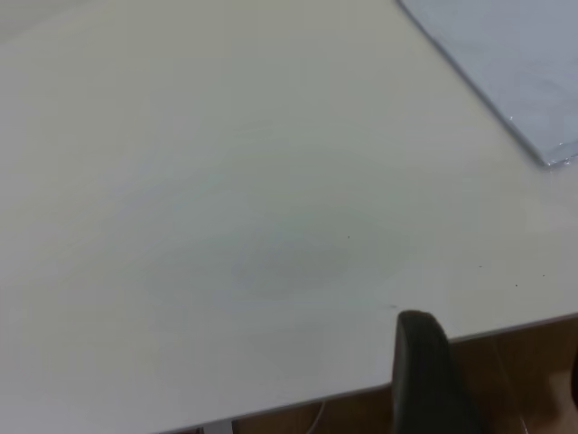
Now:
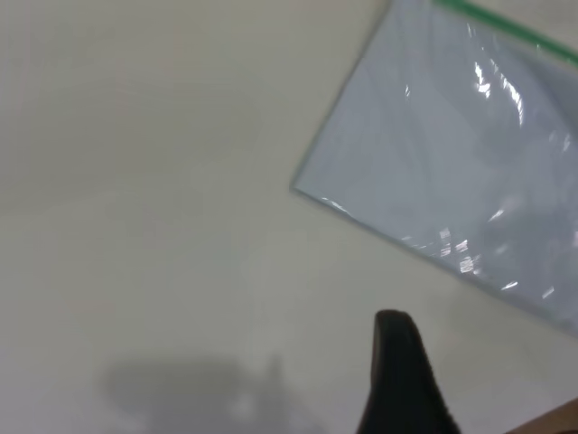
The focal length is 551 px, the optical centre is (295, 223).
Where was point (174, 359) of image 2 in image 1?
[302, 205]
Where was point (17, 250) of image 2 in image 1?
[201, 124]
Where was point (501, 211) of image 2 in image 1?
out of view
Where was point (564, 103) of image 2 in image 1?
out of view
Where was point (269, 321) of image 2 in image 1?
[380, 188]
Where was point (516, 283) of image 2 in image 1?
out of view
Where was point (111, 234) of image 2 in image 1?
[266, 118]
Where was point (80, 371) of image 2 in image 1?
[232, 204]
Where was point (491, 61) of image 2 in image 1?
out of view
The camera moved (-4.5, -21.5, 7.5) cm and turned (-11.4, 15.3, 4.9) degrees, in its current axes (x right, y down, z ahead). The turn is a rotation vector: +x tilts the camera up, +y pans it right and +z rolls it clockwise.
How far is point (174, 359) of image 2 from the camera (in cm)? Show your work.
In image 1: (302, 205)
Lens distortion: small
Without the rotation = (302, 205) rotated by (11.4, -15.3, -4.9) degrees = (143, 96)
Disparity in y = 96 - 359 = -263 px
Pixels from centre = 96 - 223 = -127 px
Depth = (focal length * move down - pixels from centre * move ahead) / disparity = (551 * (-21.5) - (-127) * 7.5) / (-263) = (-11846.5 - (-952.5)) / (-263) = -10894 / (-263) = 41.4 cm
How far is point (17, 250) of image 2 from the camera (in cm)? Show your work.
In image 1: (201, 124)
Lens distortion: small
Without the rotation = (201, 124) rotated by (11.4, -15.3, -4.9) degrees = (12, 6)
Disparity in y = 6 - 250 = -244 px
Pixels from centre = 6 - 223 = -217 px
Depth = (focal length * move down - pixels from centre * move ahead) / disparity = (551 * (-21.5) - (-217) * 7.5) / (-244) = (-11846.5 - (-1627.5)) / (-244) = -10219 / (-244) = 41.9 cm
